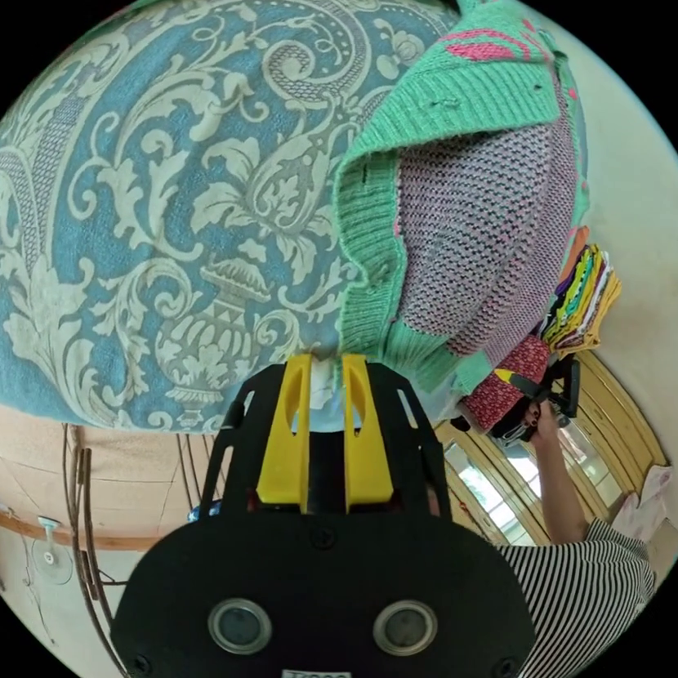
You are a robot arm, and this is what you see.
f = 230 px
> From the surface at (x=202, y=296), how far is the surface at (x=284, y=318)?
Approx. 6.9 cm.
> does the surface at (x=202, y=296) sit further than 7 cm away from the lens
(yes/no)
Yes.
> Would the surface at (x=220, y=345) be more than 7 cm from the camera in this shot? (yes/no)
Yes.
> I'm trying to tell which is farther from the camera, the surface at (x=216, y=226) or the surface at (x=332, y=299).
The surface at (x=332, y=299).
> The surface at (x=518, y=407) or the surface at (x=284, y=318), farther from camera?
The surface at (x=518, y=407).
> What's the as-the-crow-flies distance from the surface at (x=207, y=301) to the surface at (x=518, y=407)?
Approx. 138.3 cm.
